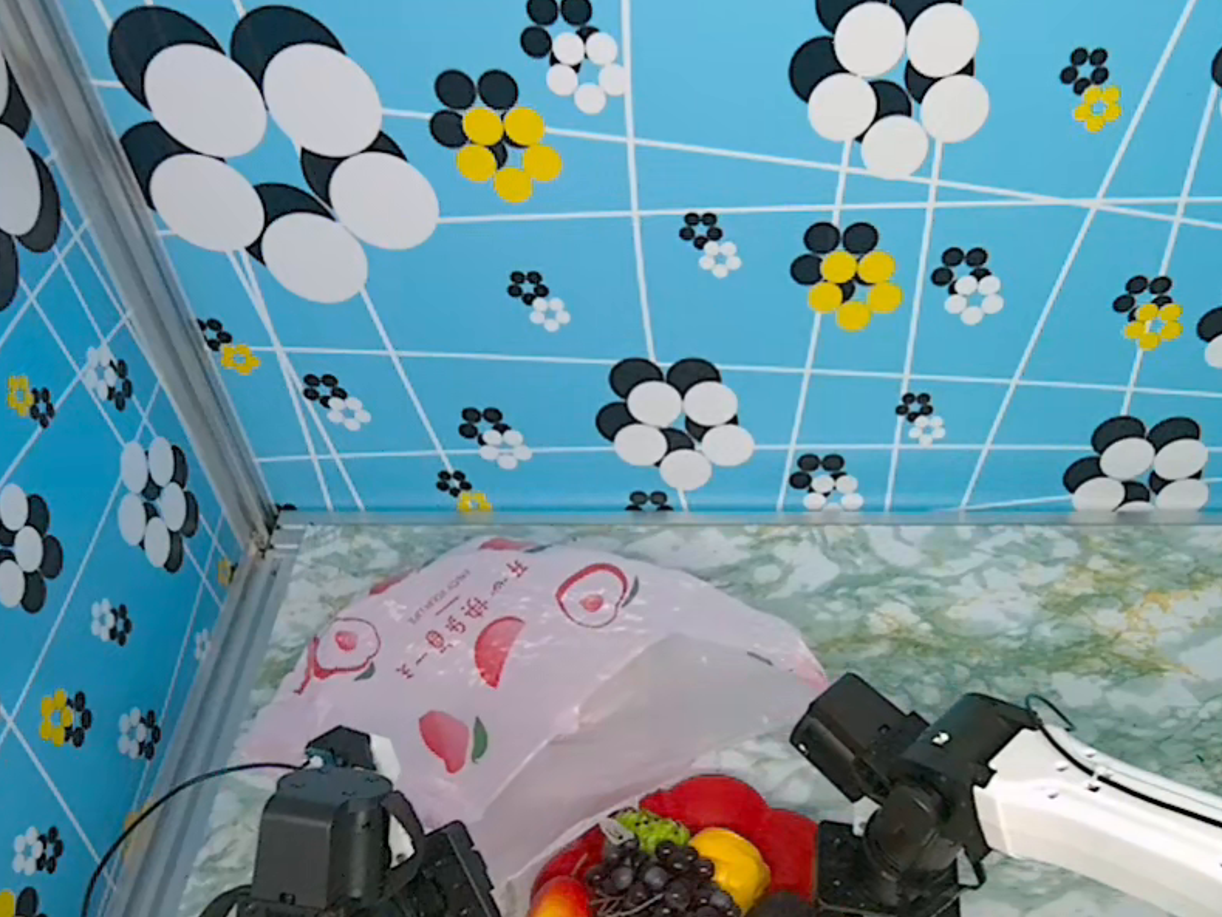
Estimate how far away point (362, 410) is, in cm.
116.7
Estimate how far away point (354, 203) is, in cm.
98.5
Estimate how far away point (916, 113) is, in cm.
93.9
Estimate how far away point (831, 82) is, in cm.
91.5
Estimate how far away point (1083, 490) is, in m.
1.25
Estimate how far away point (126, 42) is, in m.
0.88
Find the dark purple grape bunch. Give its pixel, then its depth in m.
(665, 889), 0.849 m
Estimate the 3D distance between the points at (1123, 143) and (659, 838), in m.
0.69
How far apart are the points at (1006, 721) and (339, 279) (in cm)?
75.0
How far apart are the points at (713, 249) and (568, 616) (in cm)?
36.7
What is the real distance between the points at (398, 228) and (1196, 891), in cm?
85.2
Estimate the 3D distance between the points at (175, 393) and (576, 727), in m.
0.55
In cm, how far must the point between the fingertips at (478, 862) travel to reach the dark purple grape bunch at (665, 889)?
15.1
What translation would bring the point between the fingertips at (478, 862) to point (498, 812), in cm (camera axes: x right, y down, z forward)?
-0.8, -1.6, 10.4
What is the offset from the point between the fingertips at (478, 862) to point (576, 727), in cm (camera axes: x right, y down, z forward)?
4.9, -7.9, 12.6
